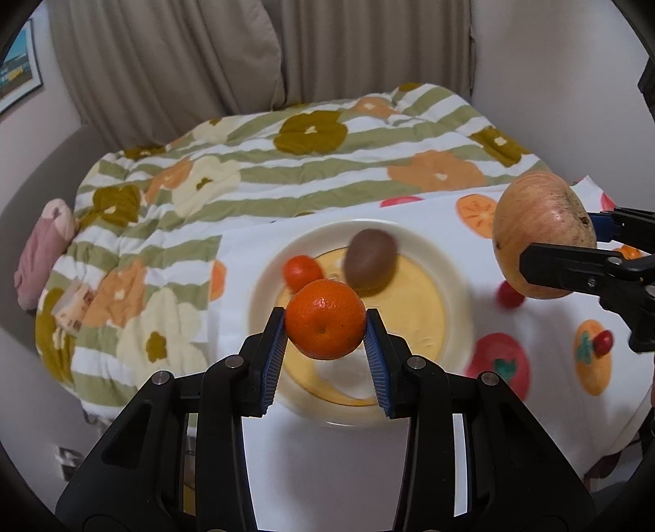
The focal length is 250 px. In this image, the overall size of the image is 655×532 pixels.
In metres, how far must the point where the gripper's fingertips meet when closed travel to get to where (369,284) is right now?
0.098

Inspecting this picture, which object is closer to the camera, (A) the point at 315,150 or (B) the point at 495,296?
(B) the point at 495,296

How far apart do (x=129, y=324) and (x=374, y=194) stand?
67.0 cm

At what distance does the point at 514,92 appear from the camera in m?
0.742

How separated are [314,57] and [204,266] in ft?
3.385

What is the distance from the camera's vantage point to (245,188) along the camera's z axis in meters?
0.675

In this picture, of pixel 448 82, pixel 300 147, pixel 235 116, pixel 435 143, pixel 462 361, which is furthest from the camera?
pixel 448 82

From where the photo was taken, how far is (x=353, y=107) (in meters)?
0.947

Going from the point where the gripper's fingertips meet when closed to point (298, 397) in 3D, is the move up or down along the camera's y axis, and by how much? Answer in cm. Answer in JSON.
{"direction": "down", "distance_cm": 7.5}

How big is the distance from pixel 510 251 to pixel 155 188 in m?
0.980

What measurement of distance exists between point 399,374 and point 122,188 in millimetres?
1075

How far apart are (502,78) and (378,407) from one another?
4.586 ft

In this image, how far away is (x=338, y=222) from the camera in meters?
0.261

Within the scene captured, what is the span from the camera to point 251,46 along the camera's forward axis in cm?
72.6

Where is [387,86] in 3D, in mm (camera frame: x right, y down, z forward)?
(322, -855, 1088)

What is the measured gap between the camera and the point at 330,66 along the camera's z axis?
0.965 m

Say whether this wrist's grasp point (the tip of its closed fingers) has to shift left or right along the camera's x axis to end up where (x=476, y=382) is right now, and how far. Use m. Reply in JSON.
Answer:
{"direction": "right", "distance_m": 0.052}

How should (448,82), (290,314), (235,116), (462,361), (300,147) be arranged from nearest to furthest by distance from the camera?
1. (290,314)
2. (462,361)
3. (300,147)
4. (235,116)
5. (448,82)

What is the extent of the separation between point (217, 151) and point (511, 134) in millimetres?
1321

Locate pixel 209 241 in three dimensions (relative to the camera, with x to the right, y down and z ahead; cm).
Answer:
(-29.1, -2.4, 58.9)

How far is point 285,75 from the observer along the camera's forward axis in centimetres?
91.7

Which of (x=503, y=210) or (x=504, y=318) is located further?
(x=504, y=318)

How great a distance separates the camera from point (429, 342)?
196 mm

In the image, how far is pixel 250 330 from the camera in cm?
19.7

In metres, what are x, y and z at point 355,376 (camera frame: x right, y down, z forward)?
(0.025, 0.103, 0.188)

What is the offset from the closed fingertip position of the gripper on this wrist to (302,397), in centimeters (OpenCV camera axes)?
(-1.7, 7.7, 4.0)

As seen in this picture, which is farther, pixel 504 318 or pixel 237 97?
pixel 237 97
